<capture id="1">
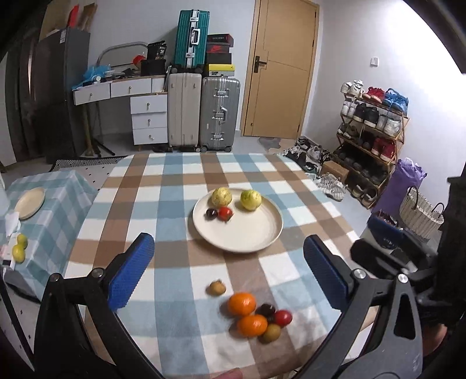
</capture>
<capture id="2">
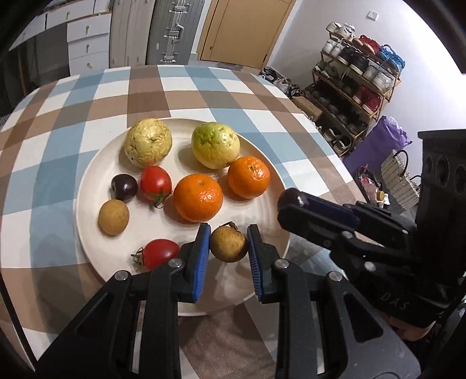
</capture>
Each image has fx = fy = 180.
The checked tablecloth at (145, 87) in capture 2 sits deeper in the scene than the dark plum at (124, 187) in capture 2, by thirteen centimetres.
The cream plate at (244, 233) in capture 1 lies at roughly thirty-six centimetres from the camera.
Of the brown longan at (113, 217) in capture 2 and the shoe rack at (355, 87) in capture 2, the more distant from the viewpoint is the shoe rack.
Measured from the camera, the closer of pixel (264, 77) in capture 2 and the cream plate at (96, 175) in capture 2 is the cream plate at (96, 175) in capture 2.
